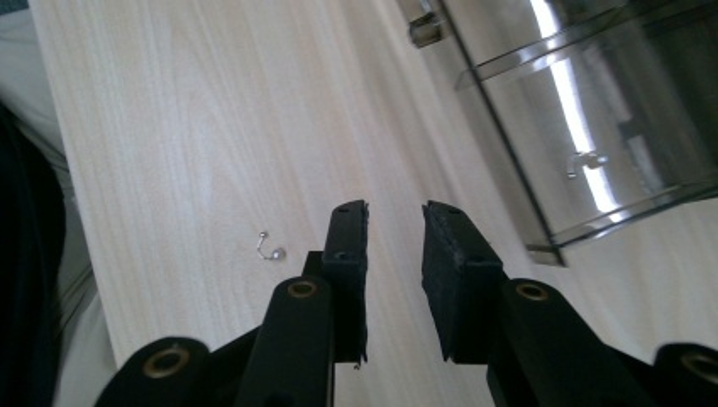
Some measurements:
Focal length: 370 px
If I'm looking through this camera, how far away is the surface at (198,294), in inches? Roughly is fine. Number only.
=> 7
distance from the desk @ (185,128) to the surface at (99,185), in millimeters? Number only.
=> 50
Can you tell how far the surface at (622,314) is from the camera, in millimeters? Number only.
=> 174
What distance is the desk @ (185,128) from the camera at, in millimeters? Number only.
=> 183
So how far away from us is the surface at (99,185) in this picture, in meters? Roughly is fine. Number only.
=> 0.18
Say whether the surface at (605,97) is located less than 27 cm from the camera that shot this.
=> Yes
